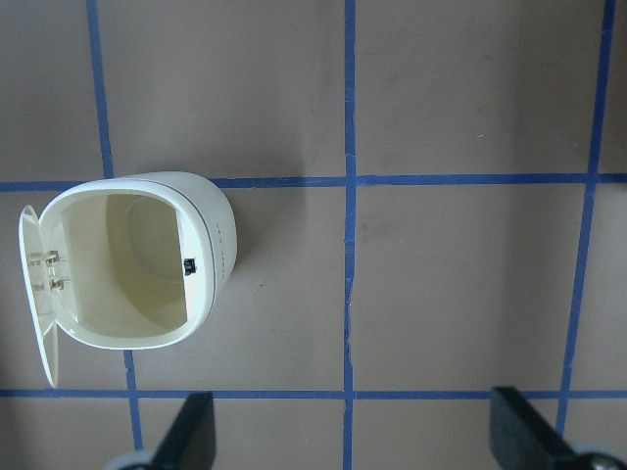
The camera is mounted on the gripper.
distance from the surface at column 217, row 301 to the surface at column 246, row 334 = 0.05 meters
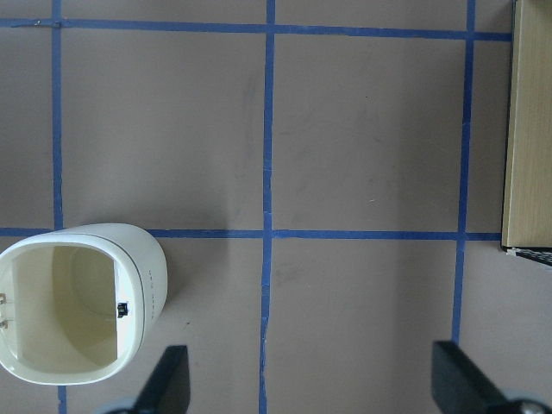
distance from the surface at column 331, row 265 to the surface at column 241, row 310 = 0.12 meters
